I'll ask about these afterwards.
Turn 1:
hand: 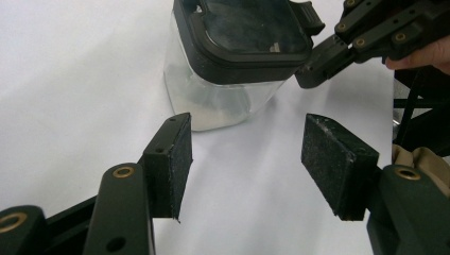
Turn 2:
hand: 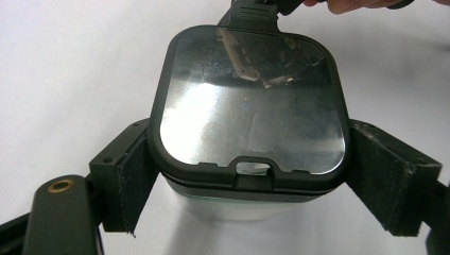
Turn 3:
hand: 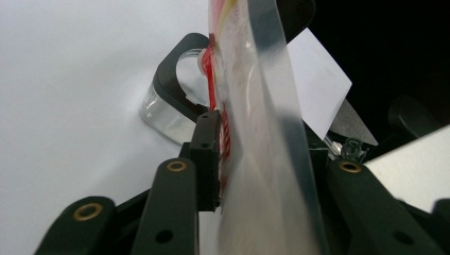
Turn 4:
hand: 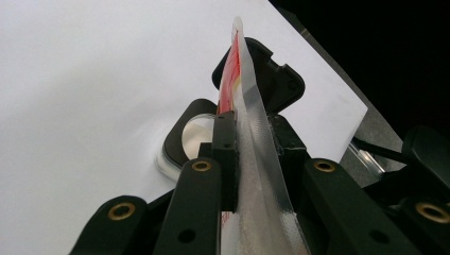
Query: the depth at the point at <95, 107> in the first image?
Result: 170 mm
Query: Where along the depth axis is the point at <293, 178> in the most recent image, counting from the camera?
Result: 85 mm
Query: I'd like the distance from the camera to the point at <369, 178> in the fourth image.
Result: 1330 mm
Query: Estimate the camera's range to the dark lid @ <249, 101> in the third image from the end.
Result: 84 mm
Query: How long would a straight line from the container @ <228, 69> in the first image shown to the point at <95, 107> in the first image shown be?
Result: 112 mm
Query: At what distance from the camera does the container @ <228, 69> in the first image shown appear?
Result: 117 mm
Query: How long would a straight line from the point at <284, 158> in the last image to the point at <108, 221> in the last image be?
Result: 59 mm
